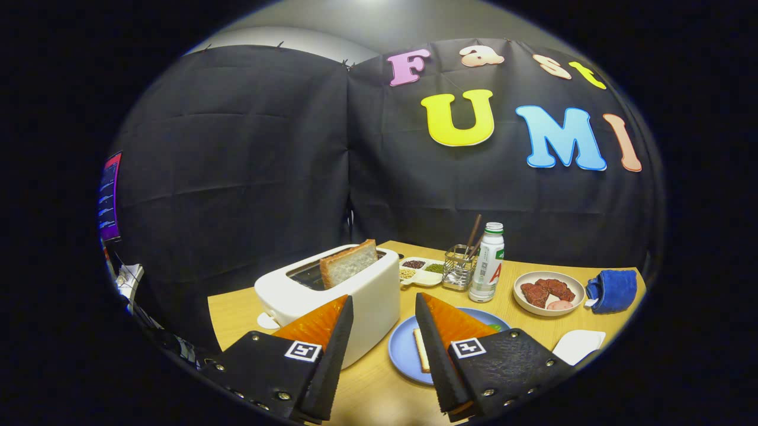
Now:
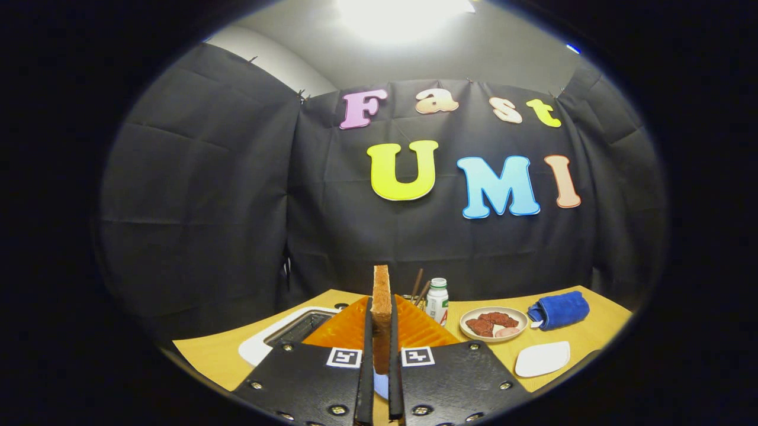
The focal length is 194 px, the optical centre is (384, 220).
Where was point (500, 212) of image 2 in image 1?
[566, 163]
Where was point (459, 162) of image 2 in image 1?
[518, 109]
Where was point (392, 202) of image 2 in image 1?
[452, 148]
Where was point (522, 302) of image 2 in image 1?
[582, 272]
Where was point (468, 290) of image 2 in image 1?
[530, 248]
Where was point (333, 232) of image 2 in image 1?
[394, 182]
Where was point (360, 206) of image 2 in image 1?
[419, 154]
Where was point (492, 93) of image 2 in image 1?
[533, 51]
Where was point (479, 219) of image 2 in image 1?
[545, 169]
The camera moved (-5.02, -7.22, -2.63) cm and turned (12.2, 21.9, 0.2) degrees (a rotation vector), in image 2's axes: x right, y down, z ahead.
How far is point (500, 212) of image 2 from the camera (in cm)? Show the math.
Same point in image 1: (566, 163)
Lens distortion: too large to triangulate
Estimated depth ≈ 67.5 cm
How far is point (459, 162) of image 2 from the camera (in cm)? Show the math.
Same point in image 1: (518, 109)
Lens distortion: too large to triangulate
Estimated depth ≈ 73.2 cm
